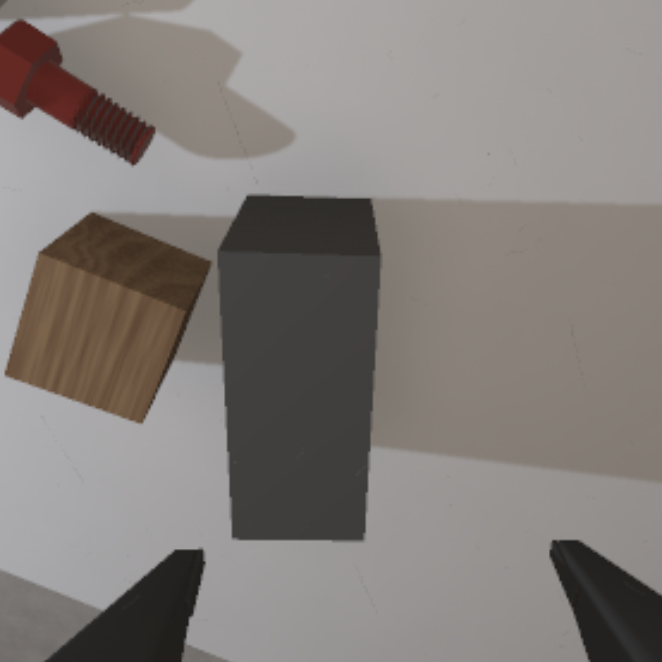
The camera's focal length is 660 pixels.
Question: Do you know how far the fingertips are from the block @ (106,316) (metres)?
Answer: about 0.119 metres

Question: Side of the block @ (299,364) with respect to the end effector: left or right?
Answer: left

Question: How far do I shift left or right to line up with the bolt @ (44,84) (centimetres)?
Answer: left by 10.0 centimetres

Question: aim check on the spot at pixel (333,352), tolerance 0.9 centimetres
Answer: no

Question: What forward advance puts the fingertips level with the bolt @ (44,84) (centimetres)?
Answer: about 10.8 centimetres

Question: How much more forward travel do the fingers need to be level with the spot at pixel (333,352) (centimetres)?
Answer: about 6.2 centimetres

